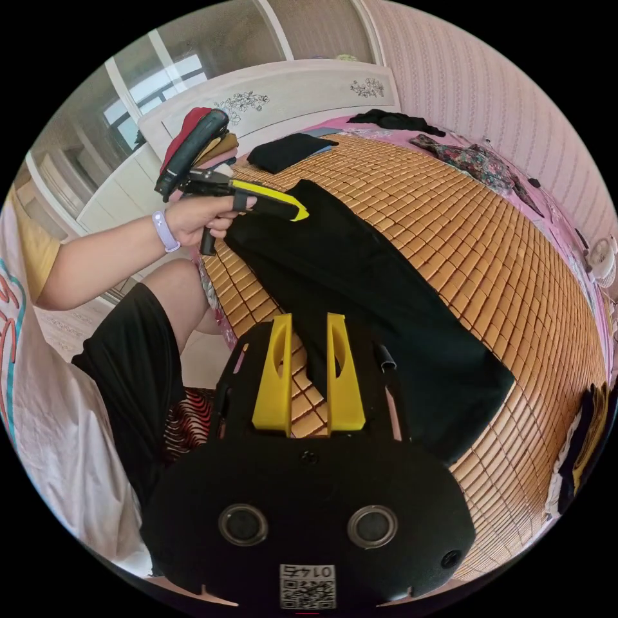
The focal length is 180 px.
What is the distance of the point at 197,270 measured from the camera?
1.276 ft

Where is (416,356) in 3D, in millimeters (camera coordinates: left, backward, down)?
(-136, -201, 52)

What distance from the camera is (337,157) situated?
48.2 centimetres

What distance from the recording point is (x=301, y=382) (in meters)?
0.222

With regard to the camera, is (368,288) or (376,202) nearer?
(368,288)

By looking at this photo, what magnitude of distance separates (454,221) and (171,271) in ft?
2.117

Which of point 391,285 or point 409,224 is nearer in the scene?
point 391,285

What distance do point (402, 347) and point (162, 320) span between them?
409 mm

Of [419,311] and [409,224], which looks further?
[409,224]

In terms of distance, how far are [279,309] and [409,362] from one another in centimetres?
19.5

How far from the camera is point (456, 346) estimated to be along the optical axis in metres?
0.189

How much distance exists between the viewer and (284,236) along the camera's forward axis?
31.6cm

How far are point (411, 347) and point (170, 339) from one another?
16.14 inches

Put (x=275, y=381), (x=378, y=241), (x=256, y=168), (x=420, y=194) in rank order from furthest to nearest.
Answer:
(x=256, y=168) > (x=420, y=194) > (x=378, y=241) > (x=275, y=381)

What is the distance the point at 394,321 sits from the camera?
216mm

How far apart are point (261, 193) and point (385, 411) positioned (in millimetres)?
251

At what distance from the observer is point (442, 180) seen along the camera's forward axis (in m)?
0.355

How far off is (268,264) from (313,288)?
98 mm

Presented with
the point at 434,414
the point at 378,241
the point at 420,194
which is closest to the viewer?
the point at 434,414

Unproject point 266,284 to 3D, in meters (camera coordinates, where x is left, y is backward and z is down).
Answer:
(0.069, -0.288, -0.049)

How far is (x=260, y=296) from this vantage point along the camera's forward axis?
0.288 meters

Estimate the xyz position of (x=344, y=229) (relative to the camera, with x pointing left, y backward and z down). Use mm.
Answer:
(-62, -294, -150)

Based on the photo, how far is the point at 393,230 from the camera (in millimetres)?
300
